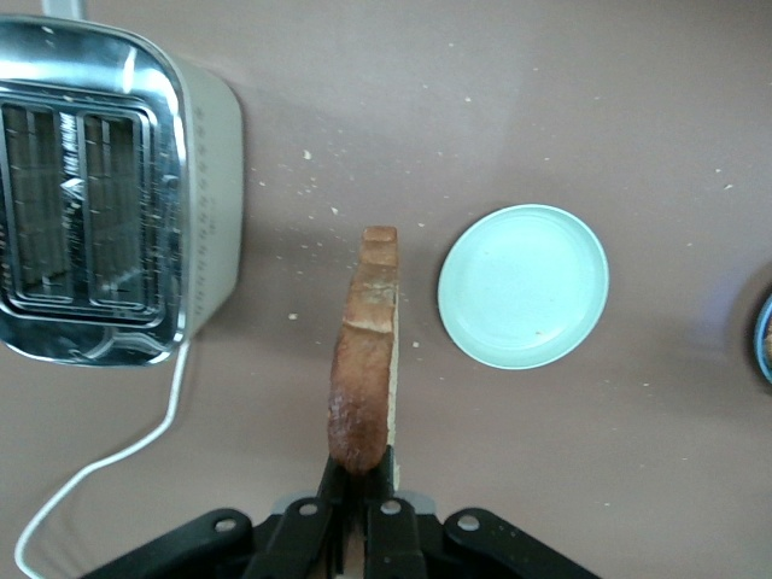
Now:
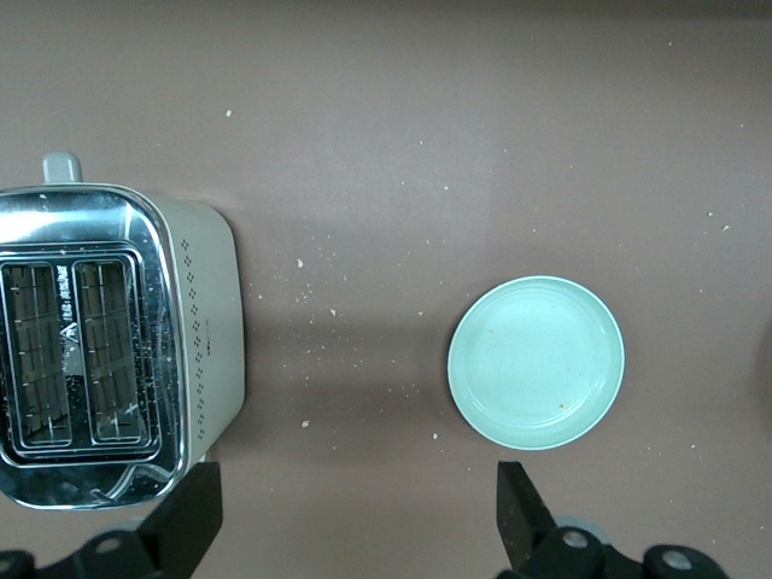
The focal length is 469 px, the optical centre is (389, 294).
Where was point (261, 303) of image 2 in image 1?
[262, 190]
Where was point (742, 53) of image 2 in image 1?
out of view
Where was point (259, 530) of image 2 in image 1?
[237, 409]
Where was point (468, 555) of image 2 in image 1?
[427, 453]
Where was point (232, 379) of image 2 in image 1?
[227, 262]
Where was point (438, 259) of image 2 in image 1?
[447, 173]
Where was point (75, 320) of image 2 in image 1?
[79, 175]
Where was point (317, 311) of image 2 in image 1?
[319, 207]
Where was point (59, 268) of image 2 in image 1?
[63, 116]
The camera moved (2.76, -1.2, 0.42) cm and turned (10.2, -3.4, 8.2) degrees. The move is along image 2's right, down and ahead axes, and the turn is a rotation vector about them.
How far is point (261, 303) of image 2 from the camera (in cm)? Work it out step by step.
Same point in image 1: (262, 190)
Lens distortion: small
With the camera's turn undone = (262, 190) rotated by (-10.2, 3.4, -8.2) degrees = (286, 292)
Shift in x = 286 - 261 = 25 px
Pixels from centre = 286 - 389 = -103 px
Depth = (focal length × move right - pixels from centre × move ahead) / shift = (469 × 2.76 - (-103) × 0.42) / 25 = (1294.44 - (-43.26)) / 25 = 1337.7 / 25 = 53.5 cm
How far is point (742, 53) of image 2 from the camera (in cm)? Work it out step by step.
Same point in image 1: out of view, so can't triangulate
Depth ≈ 50.9 cm
